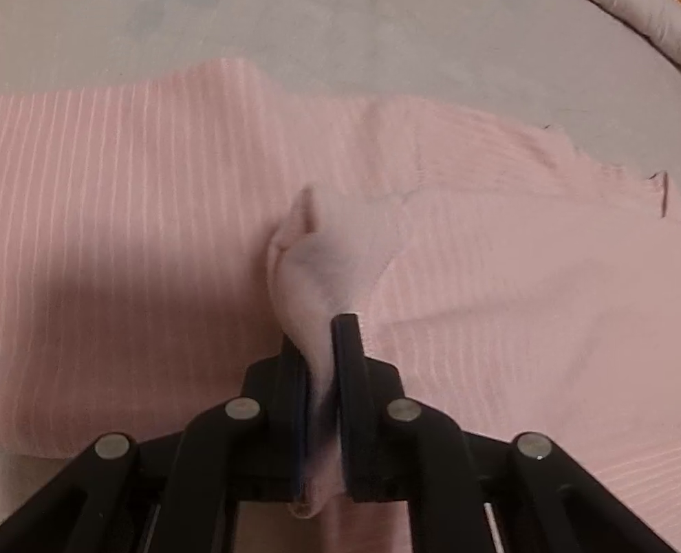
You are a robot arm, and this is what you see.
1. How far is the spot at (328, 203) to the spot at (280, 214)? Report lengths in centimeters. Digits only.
1.6
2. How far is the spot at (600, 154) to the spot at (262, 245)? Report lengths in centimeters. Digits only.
22.5
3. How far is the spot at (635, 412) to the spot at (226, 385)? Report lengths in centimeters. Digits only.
18.1
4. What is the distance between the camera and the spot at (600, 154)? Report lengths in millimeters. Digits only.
228
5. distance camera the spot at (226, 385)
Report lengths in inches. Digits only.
4.6
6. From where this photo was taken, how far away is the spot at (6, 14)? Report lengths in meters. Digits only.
0.133
